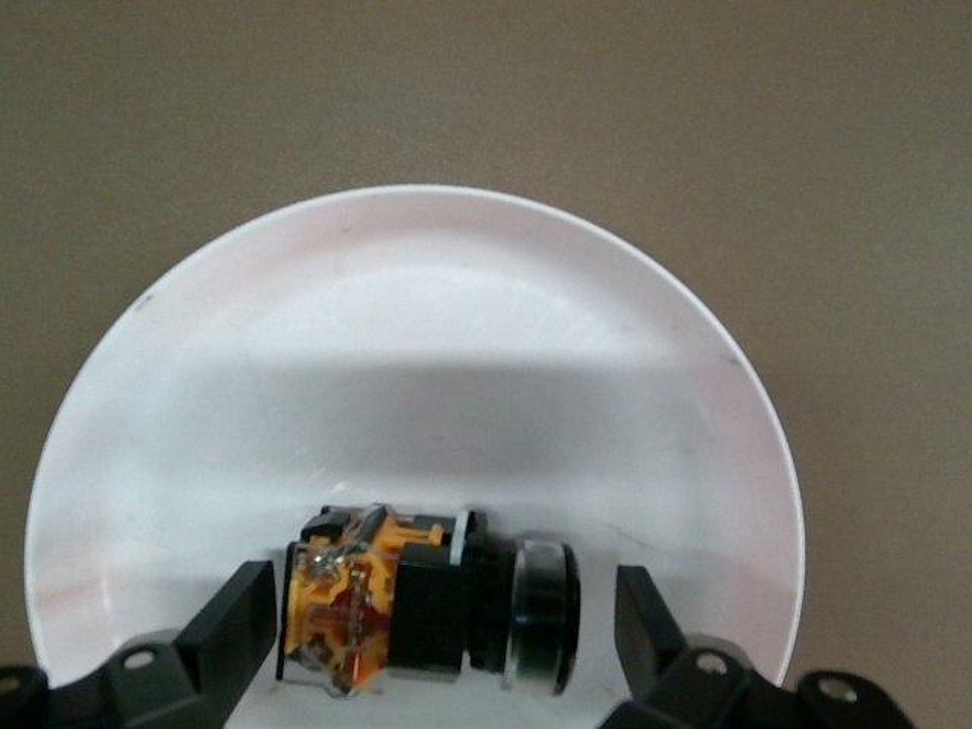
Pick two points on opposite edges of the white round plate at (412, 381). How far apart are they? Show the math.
Physical size ≈ 17.2 cm
Edges: (41, 457), (790, 457)
Size in the image = 790 - 41 = 749 px
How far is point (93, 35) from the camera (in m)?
0.145
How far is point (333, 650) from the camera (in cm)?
13.0
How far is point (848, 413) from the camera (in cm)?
16.1
